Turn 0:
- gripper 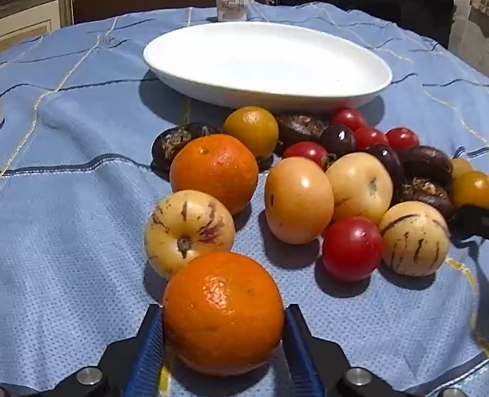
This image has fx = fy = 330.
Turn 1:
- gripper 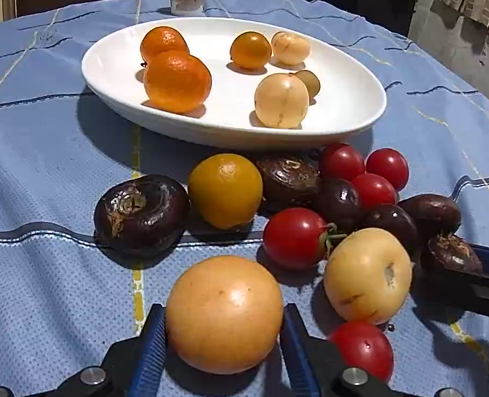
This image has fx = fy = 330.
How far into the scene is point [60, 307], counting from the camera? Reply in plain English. Looks like 121 millimeters.
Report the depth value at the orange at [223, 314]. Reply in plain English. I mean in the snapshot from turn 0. Roughly 97 millimeters from the viewpoint.
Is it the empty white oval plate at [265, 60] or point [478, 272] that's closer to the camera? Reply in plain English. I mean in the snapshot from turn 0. point [478, 272]
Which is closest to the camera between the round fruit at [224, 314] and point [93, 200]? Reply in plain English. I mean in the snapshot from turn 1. The round fruit at [224, 314] is closest.
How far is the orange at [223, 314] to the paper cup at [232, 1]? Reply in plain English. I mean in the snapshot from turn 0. About 587 millimeters, straight-line.
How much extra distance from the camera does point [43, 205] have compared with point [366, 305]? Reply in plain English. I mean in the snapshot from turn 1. by 36 millimeters
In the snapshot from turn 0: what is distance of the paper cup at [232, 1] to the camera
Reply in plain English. 529 millimeters.
